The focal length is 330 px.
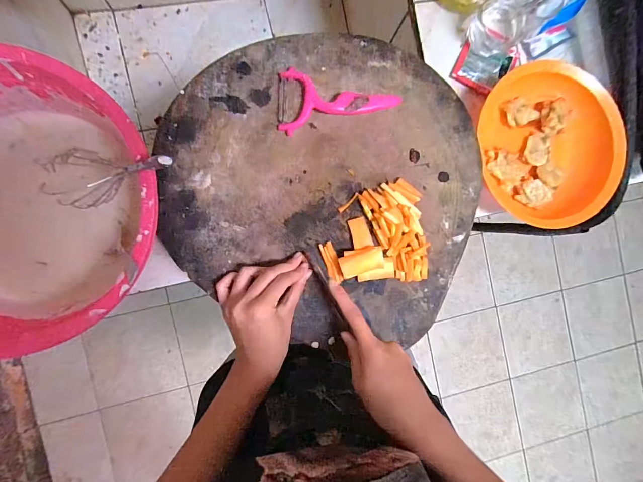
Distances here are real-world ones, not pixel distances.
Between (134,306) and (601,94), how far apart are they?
125.2cm

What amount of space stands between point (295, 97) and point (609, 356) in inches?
67.14

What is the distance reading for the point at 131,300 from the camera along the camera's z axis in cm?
109.0

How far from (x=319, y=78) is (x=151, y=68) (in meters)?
0.486

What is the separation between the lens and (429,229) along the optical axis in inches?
15.35

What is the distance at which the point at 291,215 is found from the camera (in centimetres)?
37.2

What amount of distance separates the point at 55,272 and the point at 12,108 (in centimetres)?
17.6

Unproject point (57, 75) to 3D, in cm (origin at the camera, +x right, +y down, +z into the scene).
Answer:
(-24.2, -15.2, 30.3)

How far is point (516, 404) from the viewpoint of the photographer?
1.304 meters

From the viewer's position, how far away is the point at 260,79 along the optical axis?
365 mm

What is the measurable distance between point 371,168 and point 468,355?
3.837 feet

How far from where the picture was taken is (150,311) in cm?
111.0

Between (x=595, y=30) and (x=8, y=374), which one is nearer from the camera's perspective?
(x=595, y=30)

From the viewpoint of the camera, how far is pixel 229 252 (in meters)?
0.363

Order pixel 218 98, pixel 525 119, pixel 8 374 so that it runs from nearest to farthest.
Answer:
pixel 218 98 → pixel 525 119 → pixel 8 374

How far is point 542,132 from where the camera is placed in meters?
0.452

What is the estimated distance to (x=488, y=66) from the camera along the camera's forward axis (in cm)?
45.5

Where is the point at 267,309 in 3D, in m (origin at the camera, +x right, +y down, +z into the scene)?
(-0.052, 0.066, 0.320)

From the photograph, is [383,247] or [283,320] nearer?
[283,320]

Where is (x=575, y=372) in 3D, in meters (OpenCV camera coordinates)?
(1.043, 0.540, 1.359)

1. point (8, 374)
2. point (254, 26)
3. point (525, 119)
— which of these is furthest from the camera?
point (8, 374)

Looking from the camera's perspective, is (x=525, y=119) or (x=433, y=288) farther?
(x=525, y=119)

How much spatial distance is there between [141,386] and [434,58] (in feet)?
4.151
